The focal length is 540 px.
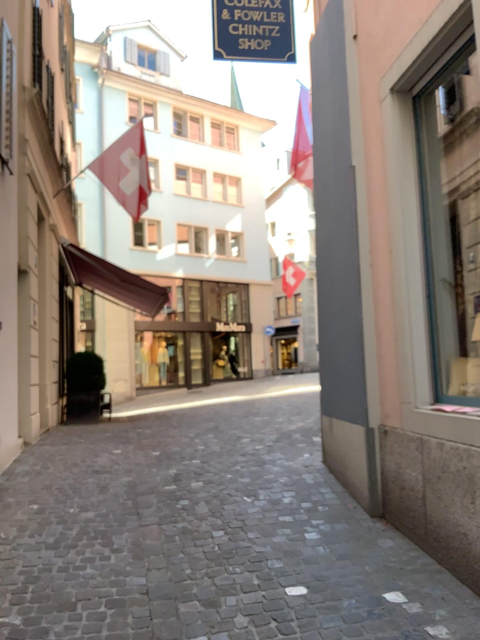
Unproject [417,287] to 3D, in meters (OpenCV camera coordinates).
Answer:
(1.09, -0.19, 3.33)

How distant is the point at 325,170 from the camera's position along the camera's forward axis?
4359 mm

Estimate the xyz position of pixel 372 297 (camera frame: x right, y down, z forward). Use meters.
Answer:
(0.92, -0.15, 3.80)

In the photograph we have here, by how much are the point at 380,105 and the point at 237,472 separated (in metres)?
3.09

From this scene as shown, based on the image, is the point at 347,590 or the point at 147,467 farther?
the point at 147,467

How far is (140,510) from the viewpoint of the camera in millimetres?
3854

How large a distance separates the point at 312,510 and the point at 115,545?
4.45ft

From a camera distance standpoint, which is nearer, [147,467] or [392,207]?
[392,207]

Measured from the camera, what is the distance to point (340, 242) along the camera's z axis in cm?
424

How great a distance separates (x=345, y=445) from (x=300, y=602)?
1771 millimetres

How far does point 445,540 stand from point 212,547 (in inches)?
51.9

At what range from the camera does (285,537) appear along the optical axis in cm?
333

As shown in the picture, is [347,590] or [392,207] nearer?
[347,590]

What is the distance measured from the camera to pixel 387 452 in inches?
141

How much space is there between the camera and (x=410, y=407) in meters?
3.28

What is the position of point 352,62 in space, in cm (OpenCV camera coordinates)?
(82, -188, 397)

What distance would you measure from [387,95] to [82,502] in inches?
140

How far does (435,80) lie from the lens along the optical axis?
3279 millimetres

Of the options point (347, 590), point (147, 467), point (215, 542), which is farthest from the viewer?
point (147, 467)

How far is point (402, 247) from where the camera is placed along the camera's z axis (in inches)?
134

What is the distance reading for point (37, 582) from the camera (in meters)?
2.81

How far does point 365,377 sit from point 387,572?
135cm

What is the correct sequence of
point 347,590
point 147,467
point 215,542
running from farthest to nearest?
point 147,467 → point 215,542 → point 347,590
